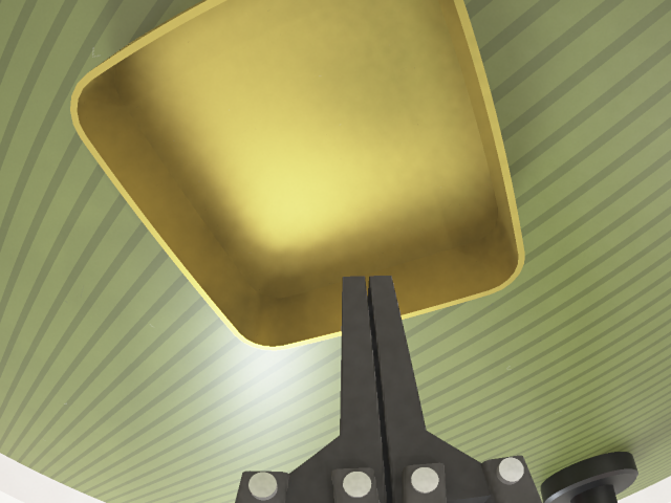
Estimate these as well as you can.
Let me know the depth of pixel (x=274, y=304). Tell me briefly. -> Somewhere near 18.1 cm.
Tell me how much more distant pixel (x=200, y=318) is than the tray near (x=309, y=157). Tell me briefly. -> Close to 5.5 cm.
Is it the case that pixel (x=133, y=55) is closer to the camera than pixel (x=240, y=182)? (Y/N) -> Y
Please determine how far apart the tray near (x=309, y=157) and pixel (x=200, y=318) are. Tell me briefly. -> Estimated: 9.6 cm.
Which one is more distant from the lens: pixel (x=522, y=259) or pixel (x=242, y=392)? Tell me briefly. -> Pixel (x=242, y=392) is more distant.
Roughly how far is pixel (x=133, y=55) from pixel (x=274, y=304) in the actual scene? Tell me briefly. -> I'd say 10.7 cm.
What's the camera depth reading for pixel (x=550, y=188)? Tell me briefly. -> Estimated at 15.1 cm.
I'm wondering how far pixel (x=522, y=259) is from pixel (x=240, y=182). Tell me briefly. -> Just about 9.4 cm.
